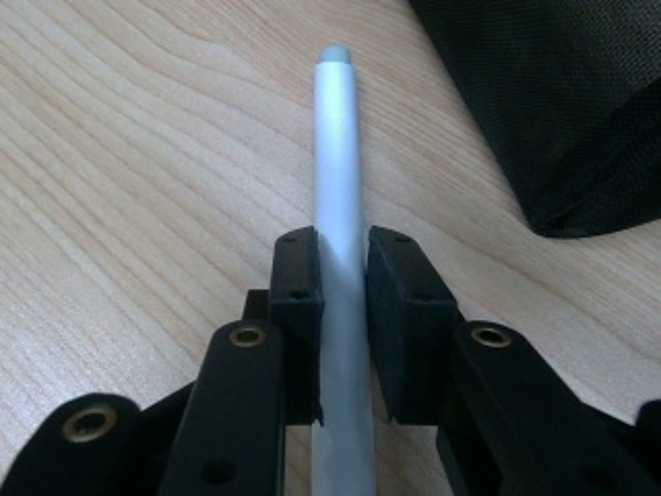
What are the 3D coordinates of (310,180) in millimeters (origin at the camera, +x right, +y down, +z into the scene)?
(-5, -18, 120)

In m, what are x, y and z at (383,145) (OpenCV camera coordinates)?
(0.015, -0.030, 0.132)

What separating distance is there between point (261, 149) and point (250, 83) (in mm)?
25

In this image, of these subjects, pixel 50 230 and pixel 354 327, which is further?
pixel 50 230

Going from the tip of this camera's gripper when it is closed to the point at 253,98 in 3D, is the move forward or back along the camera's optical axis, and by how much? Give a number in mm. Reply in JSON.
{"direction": "forward", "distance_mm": 24}

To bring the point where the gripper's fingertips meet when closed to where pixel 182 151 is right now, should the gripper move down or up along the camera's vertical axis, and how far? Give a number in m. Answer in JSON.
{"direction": "up", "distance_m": 0.034}

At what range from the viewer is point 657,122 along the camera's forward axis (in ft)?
0.276

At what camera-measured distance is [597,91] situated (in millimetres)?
91

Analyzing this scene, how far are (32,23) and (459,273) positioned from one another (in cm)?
16.1

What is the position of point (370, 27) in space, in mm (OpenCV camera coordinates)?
(13, -74, 151)

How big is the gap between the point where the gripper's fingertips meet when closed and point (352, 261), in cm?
1.7

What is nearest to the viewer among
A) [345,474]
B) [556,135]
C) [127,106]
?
[345,474]

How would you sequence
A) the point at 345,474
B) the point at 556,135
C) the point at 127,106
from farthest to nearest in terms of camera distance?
the point at 127,106 > the point at 556,135 > the point at 345,474

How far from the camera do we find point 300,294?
0.076 metres

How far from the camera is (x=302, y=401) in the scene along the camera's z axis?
0.079 metres

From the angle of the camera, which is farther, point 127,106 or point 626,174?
point 127,106

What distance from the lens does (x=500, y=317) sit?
113mm

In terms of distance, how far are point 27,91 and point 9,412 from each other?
9.6cm

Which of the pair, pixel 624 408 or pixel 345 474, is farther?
pixel 624 408

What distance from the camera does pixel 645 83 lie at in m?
0.083

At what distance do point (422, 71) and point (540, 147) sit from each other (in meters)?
0.051

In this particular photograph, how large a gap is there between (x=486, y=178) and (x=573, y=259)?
0.031 metres

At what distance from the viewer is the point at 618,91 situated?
8.8cm

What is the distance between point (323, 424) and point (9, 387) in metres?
0.076

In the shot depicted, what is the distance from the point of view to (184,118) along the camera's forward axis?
0.433ft

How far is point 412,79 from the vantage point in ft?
0.469

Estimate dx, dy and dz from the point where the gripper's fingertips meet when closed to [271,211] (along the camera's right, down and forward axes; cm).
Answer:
(-1.6, -1.6, 0.9)
